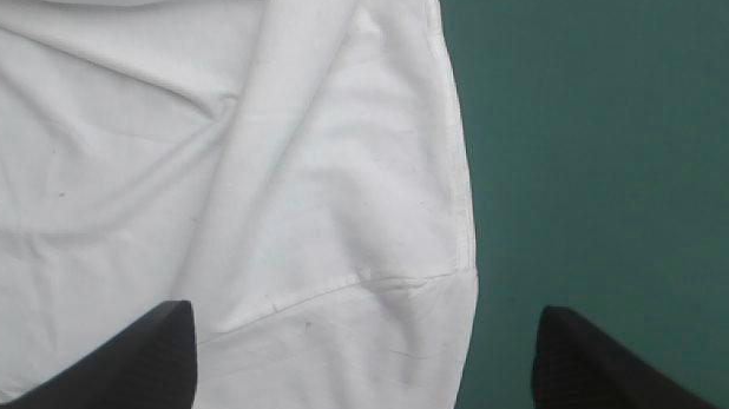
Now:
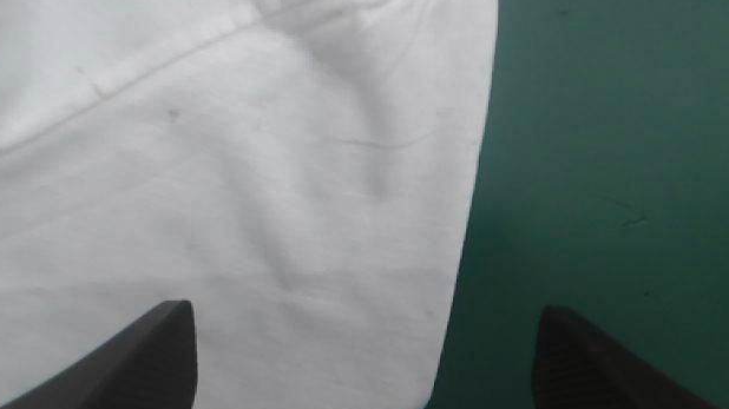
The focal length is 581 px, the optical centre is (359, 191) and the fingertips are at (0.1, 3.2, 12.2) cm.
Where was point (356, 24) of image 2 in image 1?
[407, 294]
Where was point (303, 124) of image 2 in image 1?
[372, 338]
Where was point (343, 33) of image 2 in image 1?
[400, 297]
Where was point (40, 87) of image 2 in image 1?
[247, 303]
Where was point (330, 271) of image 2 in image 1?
out of view
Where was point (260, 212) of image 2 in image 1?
[343, 385]
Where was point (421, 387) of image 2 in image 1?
out of view
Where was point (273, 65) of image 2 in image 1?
[362, 306]
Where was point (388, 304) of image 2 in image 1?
out of view
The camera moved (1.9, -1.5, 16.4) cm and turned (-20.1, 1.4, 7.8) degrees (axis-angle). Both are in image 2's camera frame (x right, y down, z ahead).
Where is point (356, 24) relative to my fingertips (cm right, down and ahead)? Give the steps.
Match in image 1: (407, 294)
Lens distortion: small
Corrected for the turn = (407, 294) rotated by (20.1, -1.4, -7.8) degrees = (392, 82)
Disparity in y = 82 - 24 = 58 px
Pixels from centre = 82 - 191 = -109 px
Depth = (focal length · move down - pixels from centre · move ahead) / disparity = (581 · (-1.5) - (-109) · 16.4) / 58 = (-871.5 - (-1787.6)) / 58 = 916.1 / 58 = 15.8 cm
Right of the camera = (x - centre x) · depth / focal length = (356 - 359) · 15.8 / 581 = -0.1 cm
Down from the camera = (y - centre y) · depth / focal length = (24 - 191) · 15.8 / 581 = -4.5 cm
From the fingertips = (right, down, depth) - fingertips = (-0.1, -4.5, 15.8) - (0.1, 3.2, 12.2) = (-0.2, -7.7, 3.6) cm
Would closing now pinch that exact spot? no
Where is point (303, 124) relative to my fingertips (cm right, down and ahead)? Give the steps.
Match in image 1: (372, 338)
Lens distortion: small
Corrected for the turn = (372, 338) rotated by (20.1, -1.4, -7.8) degrees = (363, 129)
Disparity in x = 363 - 303 = 60 px
Pixels from centre = 363 - 359 = 4 px
Depth = (focal length · move right - pixels from centre · move ahead) / disparity = (581 · 1.9 - 4 · 16.4) / 60 = (1103.9 - 65.6) / 60 = 1038.3 / 60 = 17.3 cm
Right of the camera = (x - centre x) · depth / focal length = (303 - 359) · 17.3 / 581 = -1.7 cm
Down from the camera = (y - centre y) · depth / focal length = (124 - 191) · 17.3 / 581 = -2.0 cm
From the fingertips = (right, down, depth) - fingertips = (-1.7, -2.0, 17.3) - (0.1, 3.2, 12.2) = (-1.8, -5.2, 5.1) cm
Would closing now pinch that exact spot? no
